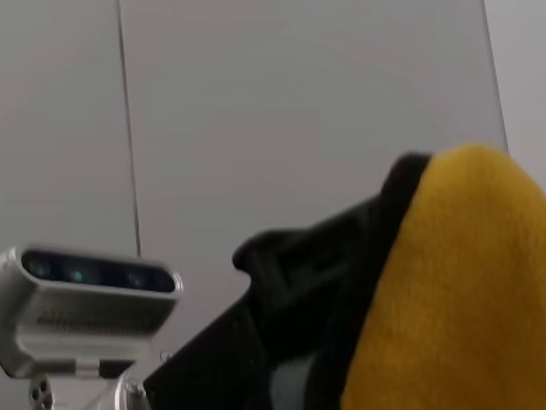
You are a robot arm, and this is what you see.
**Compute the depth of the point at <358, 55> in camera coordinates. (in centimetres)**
About 79.6 centimetres.

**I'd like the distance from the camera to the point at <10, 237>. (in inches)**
Maybe 25.4 inches.

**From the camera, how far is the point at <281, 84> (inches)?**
About 29.8 inches.

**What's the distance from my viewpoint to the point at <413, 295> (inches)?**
The camera is 8.2 inches from the point at <413, 295>.

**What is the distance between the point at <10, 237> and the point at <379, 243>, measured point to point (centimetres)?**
Best guess: 48.6 centimetres.

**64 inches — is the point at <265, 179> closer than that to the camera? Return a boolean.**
True

